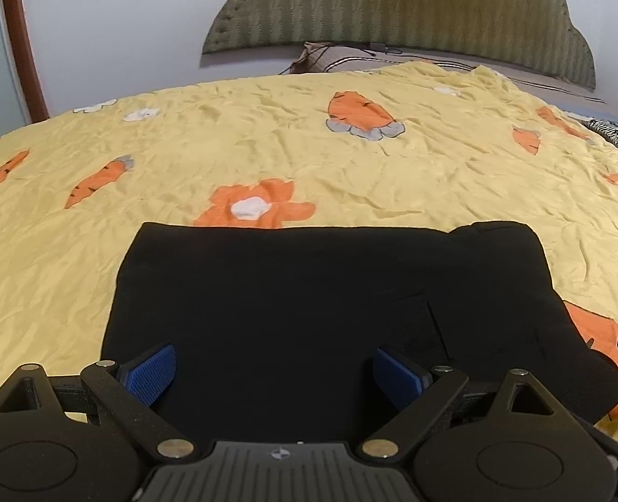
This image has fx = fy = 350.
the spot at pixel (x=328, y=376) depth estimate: 14.1 cm
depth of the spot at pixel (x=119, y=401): 7.2 cm
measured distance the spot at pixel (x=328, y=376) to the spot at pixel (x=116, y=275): 16.1 cm
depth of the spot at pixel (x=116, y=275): 21.2 cm
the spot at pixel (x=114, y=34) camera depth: 96.7 cm
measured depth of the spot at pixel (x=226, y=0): 98.5 cm
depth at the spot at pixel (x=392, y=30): 111.1 cm
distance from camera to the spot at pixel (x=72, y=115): 53.9 cm
